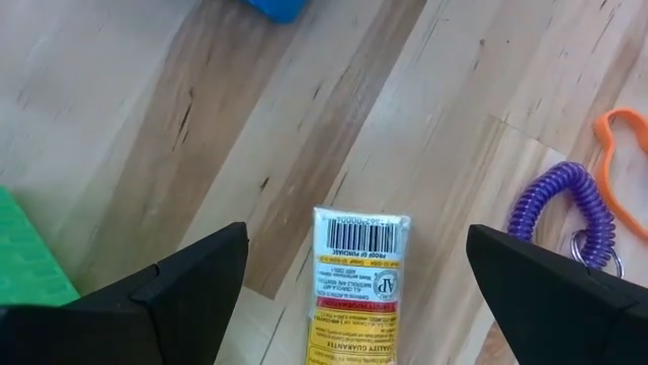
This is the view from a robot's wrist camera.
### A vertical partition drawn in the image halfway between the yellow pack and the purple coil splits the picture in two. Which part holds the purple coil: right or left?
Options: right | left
right

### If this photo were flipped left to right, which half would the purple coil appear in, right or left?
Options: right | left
left

